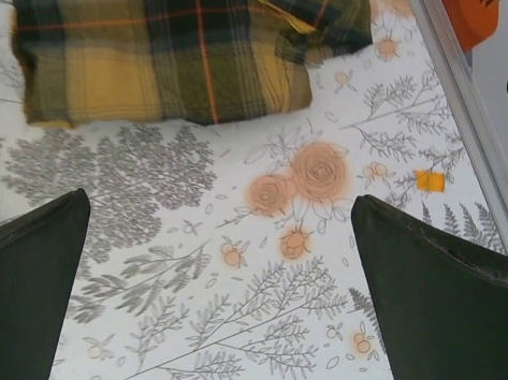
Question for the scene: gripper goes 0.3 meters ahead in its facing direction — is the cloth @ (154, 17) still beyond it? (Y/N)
N
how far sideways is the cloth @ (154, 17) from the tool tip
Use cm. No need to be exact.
Close to 5 centimeters to the left.
